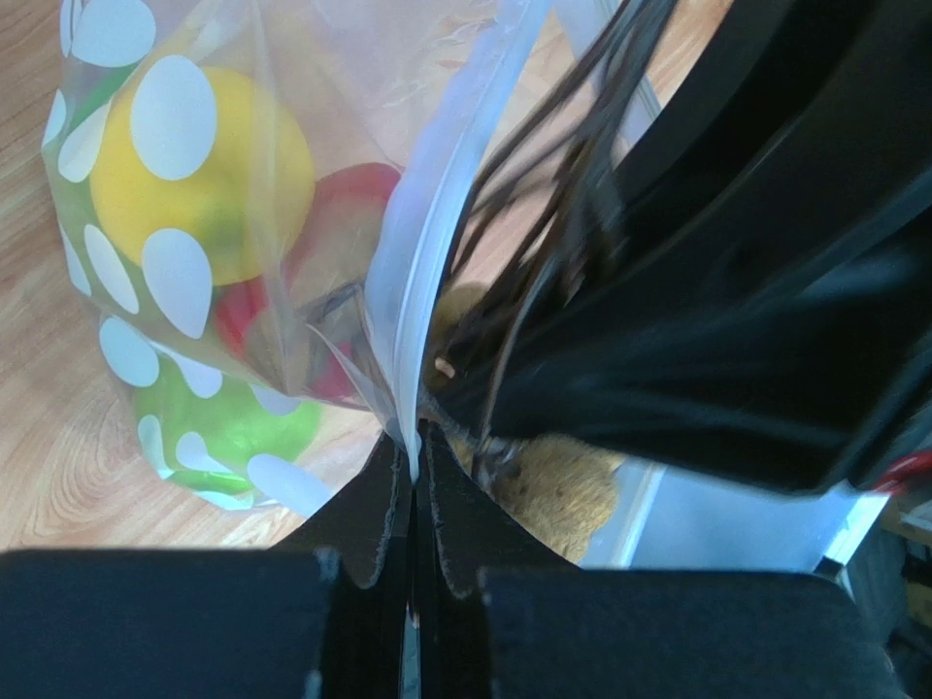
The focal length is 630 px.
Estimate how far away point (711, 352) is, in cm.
11.0
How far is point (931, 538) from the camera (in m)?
2.95
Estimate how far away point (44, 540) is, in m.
0.29
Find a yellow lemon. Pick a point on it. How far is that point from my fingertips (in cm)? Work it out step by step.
Where the fingertips would meet: at (415, 436), depth: about 14.9 cm
Yellow lemon: at (204, 171), depth: about 16.6 cm
Ahead = object depth - fingertip depth = 16.6 - 14.9 = 1.7 cm
Right of the fingertips: about -5.6 cm
Down from the fingertips: about -6.8 cm
Distance = sqrt(ahead^2 + right^2 + down^2) = sqrt(1.7^2 + (-5.6)^2 + (-6.8)^2) = 9.0 cm
